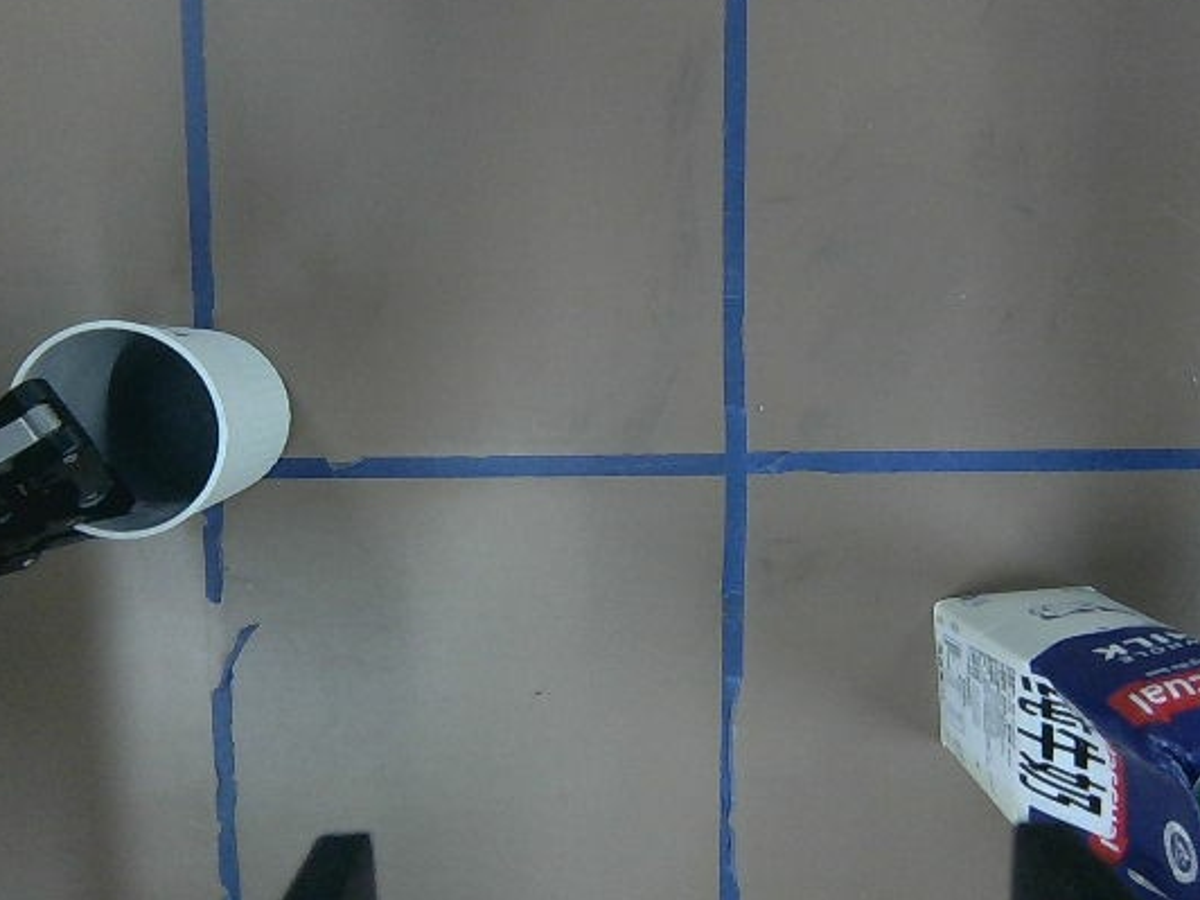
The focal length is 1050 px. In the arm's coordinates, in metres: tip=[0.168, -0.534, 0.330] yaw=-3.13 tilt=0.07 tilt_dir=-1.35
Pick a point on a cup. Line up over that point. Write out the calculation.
Cup: at (181, 409)
Spot straight below the gripper: (647, 561)
Offset right in the image ≈ -0.215 m
Offset up in the image ≈ 0.075 m
Image right, in the arm's axes = (cos(yaw), sin(yaw)) = (cos(-3.13), sin(-3.13)) = (-1.000, -0.012)
Image up, in the arm's axes = (-sin(yaw), cos(yaw)) = (0.012, -1.000)
Move = offset right · image right + offset up · image up = -0.215 · (-1.000, -0.012) + 0.075 · (0.012, -1.000) = (0.216, -0.072) m
Target = tip + move = (0.168, -0.534) + (0.216, -0.072) = (0.384, -0.606) m
Distance to move = √(0.216² + (-0.072)²) = 0.228 m
Already lined up (within 0.02 m)? 0.228 ≥ 0.02, so no
